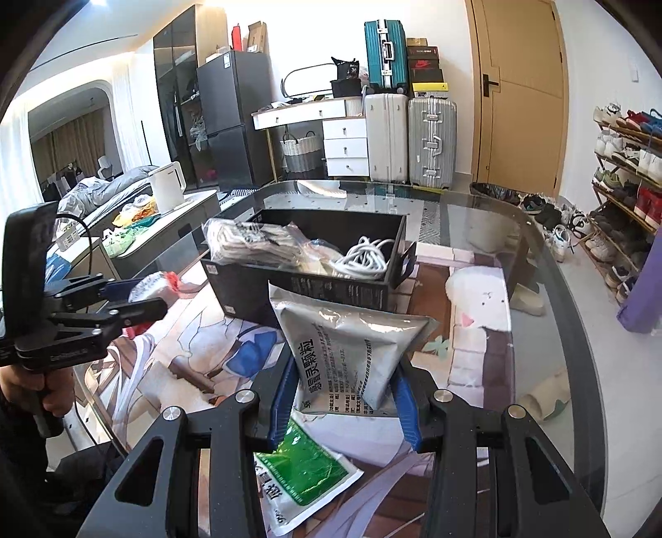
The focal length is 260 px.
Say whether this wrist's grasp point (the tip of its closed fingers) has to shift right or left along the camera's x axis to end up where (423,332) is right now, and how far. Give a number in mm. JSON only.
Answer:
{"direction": "right", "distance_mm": 27}

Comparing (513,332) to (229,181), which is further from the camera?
(229,181)

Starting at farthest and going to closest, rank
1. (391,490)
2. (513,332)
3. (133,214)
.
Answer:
(133,214) > (513,332) > (391,490)

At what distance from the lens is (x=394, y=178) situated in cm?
180.2

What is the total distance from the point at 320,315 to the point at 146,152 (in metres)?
3.765

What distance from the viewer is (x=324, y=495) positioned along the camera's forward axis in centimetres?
11.7

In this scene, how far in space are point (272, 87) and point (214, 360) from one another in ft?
8.809

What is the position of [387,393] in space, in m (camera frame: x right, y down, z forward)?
(0.018, 0.045, 0.099)

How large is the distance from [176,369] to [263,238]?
0.158 metres

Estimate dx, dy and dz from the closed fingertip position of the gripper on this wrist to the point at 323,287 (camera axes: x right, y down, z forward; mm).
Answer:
(-15, -36, 55)

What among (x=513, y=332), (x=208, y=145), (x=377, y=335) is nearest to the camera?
(x=377, y=335)

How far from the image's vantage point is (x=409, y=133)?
1.534m

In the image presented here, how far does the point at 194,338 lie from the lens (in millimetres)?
236

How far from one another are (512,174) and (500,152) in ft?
0.806

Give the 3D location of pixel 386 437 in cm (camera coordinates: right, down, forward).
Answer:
(3.0, 10.6, 15.4)

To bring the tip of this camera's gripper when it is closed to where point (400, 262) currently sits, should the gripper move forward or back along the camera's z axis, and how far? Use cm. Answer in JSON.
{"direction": "forward", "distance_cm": 8.6}

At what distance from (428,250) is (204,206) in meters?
1.061

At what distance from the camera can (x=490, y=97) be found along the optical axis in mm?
1419

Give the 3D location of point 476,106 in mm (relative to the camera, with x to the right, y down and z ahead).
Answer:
(1127, -1532, 1530)

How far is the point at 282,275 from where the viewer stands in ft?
0.625

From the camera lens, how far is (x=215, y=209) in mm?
1074

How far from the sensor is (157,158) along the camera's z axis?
227.9 centimetres

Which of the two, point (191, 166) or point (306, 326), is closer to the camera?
point (306, 326)

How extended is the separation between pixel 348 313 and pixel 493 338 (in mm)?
190

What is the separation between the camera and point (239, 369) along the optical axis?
206 mm

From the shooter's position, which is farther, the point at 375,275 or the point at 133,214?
the point at 133,214

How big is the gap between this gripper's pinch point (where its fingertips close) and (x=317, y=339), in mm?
41
